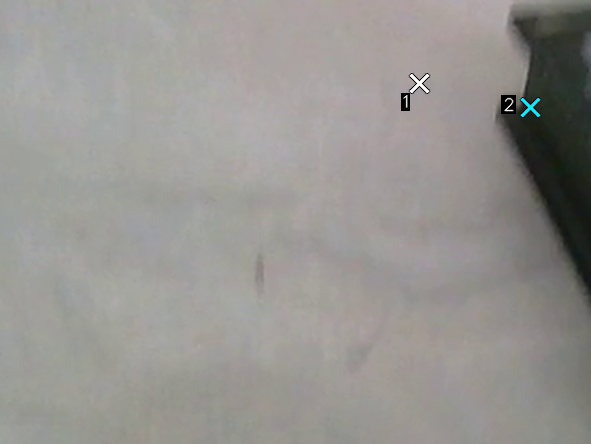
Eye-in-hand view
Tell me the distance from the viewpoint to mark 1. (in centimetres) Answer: ~31.1 cm
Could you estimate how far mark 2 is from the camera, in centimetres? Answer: ~26.6 cm
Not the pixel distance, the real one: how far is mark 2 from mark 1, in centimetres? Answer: ~5.6 cm
